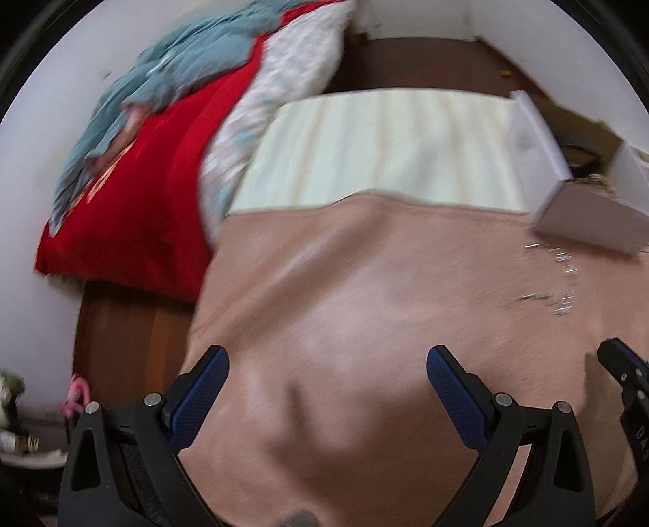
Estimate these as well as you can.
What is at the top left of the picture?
A pile of folded bedding
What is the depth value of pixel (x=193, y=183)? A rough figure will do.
24 cm
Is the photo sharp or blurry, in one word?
Blurry
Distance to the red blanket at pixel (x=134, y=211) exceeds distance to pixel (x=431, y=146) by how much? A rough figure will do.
6 cm
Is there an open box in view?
Yes, an open box is in view.
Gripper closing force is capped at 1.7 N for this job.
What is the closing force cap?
1.7 N
